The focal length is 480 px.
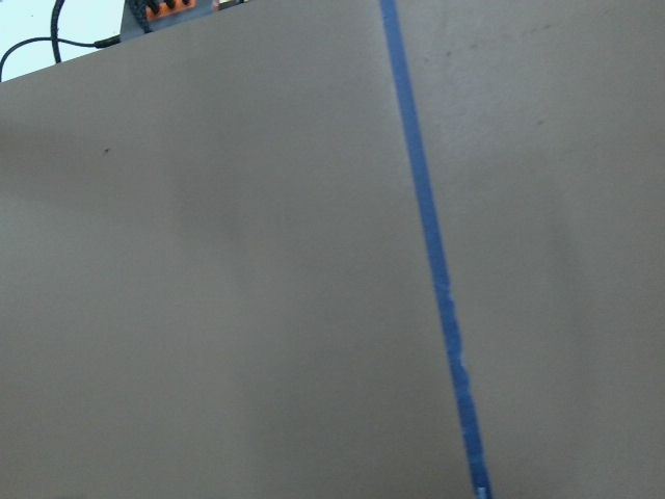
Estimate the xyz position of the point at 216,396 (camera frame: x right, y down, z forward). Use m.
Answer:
(-0.076, 0.097, 0.314)

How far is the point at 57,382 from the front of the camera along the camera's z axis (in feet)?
1.11

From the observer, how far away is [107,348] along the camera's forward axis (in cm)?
33.4

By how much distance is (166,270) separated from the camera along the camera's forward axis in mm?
330

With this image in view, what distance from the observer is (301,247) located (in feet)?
1.02

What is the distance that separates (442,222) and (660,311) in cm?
12.9

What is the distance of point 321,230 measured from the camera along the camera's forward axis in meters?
0.31

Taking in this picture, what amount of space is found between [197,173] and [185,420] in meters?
0.17

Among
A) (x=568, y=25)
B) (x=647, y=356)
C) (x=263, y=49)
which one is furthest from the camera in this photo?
(x=263, y=49)

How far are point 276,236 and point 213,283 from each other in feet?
0.18

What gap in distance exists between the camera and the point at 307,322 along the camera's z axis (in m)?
0.31

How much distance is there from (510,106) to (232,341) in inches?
9.08

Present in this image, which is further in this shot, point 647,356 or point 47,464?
point 47,464

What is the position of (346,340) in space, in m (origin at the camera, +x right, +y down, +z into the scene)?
(0.009, 0.058, 0.300)

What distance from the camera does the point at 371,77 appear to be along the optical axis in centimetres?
31.4

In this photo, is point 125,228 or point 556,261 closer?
point 556,261

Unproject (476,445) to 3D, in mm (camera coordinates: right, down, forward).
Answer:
(84, 115, 279)

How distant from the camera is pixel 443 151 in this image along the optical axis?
0.982 feet

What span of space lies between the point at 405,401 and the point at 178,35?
0.30 metres

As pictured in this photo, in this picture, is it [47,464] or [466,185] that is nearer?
[466,185]

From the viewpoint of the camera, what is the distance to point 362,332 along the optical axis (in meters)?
0.30

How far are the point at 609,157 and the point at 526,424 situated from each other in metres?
0.16

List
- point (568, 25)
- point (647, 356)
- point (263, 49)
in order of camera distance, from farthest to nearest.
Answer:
point (263, 49)
point (568, 25)
point (647, 356)
